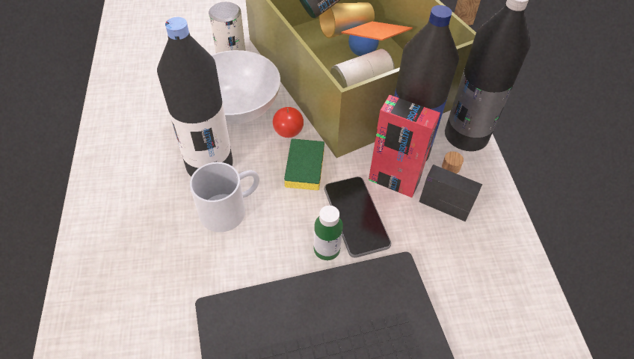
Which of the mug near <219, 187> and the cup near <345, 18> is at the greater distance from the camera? The cup
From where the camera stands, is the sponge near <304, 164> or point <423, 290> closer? Point <423, 290>
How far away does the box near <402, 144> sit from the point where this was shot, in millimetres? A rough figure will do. Around 831 mm
